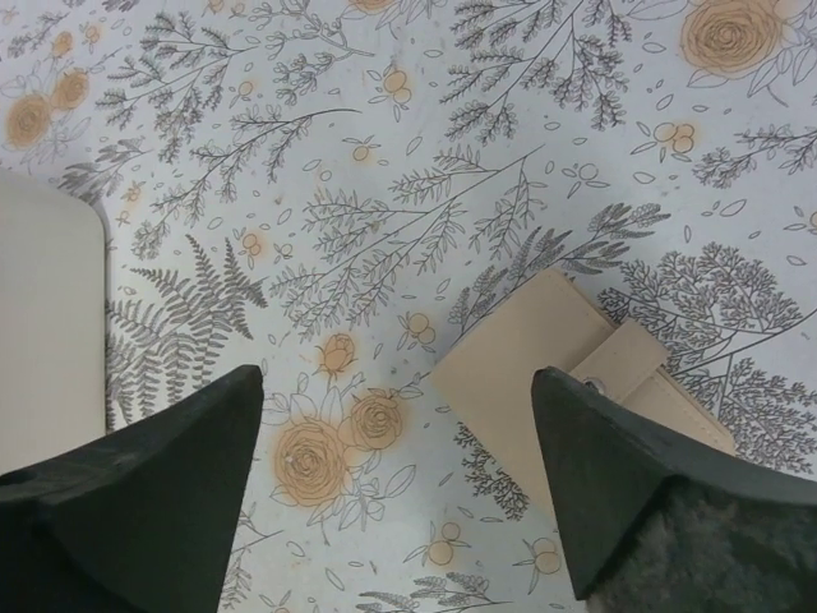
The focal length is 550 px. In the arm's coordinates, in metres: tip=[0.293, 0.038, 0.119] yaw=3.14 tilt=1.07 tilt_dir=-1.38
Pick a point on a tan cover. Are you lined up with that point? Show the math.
Tan cover: pixel (547, 328)
Spot straight below the gripper: (473, 389)
Gap right in the picture ≈ 0.033 m
Gap up in the picture ≈ 0.024 m
Picture right, in the arm's axes = (cos(yaw), sin(yaw)) = (cos(3.14), sin(3.14)) = (-1.000, 0.002)
Picture up, in the arm's axes = (-sin(yaw), cos(yaw)) = (-0.002, -1.000)
Move = gap right × picture right + gap up × picture up = 0.033 × (-1.000, 0.002) + 0.024 × (-0.002, -1.000) = (-0.033, -0.024) m
Target = tip + move = (0.293, 0.038) + (-0.033, -0.024) = (0.260, 0.014) m
Length of the move = √((-0.033)² + (-0.024)²) = 0.041 m
Lined up (within 0.02 m)? 0.041 ≥ 0.02, so no
